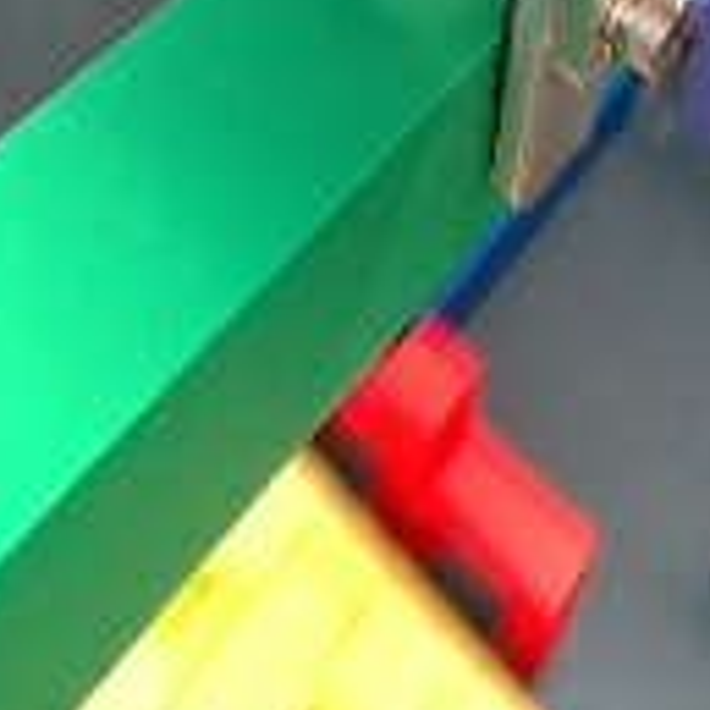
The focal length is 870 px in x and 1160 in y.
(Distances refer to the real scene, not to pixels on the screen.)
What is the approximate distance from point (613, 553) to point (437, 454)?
0.403ft

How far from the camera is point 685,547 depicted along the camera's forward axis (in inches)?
16.58

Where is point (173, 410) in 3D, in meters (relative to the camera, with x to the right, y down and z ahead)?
(-0.024, 0.005, 0.115)

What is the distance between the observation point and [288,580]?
37.4 centimetres

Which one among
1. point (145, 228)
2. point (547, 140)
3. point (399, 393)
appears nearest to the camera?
point (145, 228)

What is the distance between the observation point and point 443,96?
0.427 ft

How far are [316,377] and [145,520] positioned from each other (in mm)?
33

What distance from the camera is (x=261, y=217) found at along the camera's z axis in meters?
0.120

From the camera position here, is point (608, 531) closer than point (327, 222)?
No

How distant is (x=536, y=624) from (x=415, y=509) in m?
0.063

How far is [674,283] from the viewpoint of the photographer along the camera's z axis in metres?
0.483

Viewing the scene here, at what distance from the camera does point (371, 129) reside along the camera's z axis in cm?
12.7

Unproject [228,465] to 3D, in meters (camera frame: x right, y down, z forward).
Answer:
(-0.019, 0.012, 0.134)

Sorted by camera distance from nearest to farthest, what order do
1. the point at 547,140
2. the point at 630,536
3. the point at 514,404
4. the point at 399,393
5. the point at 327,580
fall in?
the point at 547,140 < the point at 399,393 < the point at 327,580 < the point at 630,536 < the point at 514,404

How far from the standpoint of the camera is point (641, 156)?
522mm

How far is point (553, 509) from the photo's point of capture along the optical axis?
35.8 centimetres

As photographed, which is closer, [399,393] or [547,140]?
[547,140]

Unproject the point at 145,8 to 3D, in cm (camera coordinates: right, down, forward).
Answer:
(-11.2, -13.9, 45.2)

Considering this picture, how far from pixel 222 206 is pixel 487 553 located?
0.840 feet

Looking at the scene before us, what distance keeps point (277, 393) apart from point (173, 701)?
0.802 ft

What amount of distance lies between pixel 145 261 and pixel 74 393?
0.055ft

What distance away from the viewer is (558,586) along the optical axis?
0.345m

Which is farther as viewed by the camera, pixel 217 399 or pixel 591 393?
pixel 591 393
